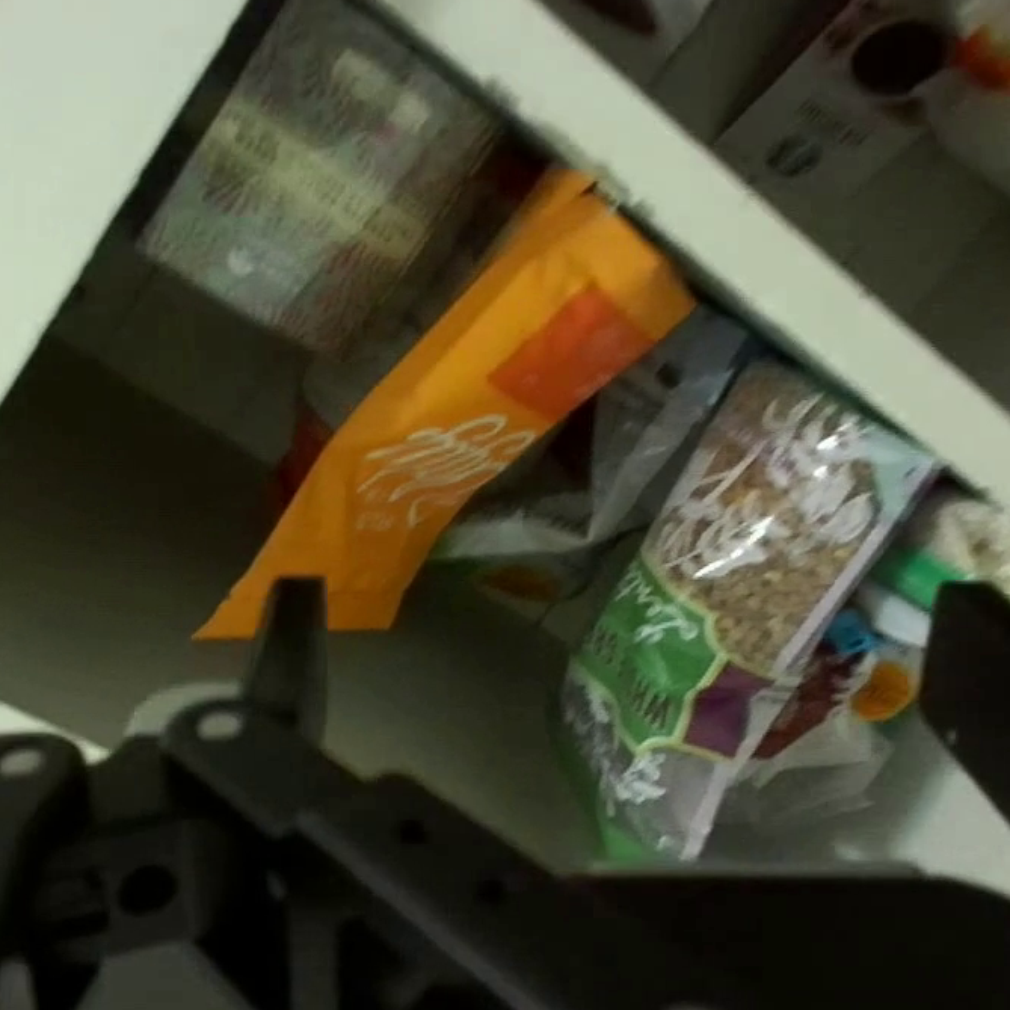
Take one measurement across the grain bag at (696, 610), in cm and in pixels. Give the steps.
Actual size ≈ 7.3 cm
Edge pixels: (625, 567), (798, 672)
Size in the image = √((798 − 625)² + (672 − 567)²) = 202 px
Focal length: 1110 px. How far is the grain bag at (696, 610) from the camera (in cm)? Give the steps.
Depth = focal length × actual size / size in the image = 1110 × 7.3 / 202 = 40.1 cm
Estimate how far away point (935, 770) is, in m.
0.423
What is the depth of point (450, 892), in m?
0.084
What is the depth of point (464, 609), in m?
0.582
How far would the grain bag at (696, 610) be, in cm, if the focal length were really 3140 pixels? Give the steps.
Depth = focal length × actual size / size in the image = 3140 × 7.3 / 202 = 113.5 cm
